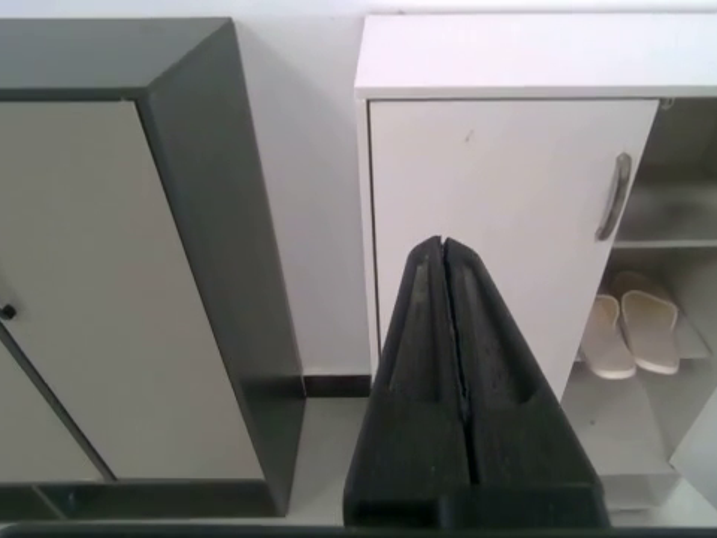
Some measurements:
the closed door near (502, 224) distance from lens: 470 millimeters
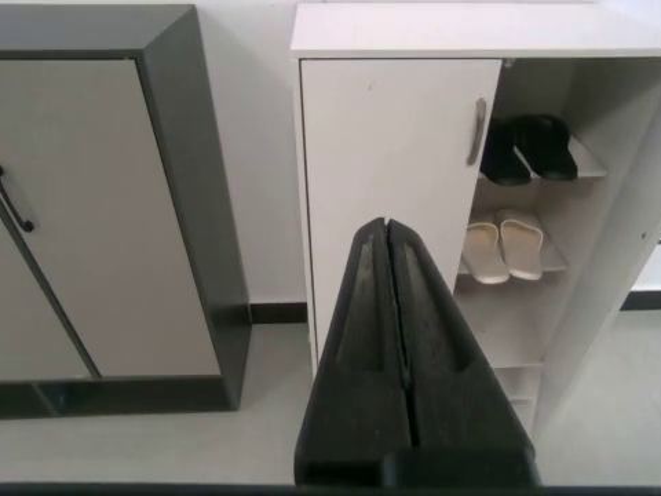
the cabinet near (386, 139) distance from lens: 600 millimeters
